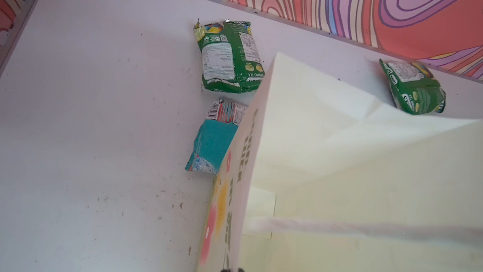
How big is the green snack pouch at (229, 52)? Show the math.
Actual size: about 13.5 cm
Edge pixels: (224, 21), (236, 92)
Size in the image = sqrt((236 - 224)^2 + (92 - 21)^2) = 72 px
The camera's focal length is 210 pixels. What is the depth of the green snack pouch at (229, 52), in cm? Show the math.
Depth = focal length * actual size / size in the image = 210 * 13.5 / 72 = 39.4 cm
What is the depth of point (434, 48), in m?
0.534
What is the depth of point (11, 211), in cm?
28.0
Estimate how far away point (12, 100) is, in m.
0.318
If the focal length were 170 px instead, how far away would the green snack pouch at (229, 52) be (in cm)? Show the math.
Depth = focal length * actual size / size in the image = 170 * 13.5 / 72 = 31.9 cm
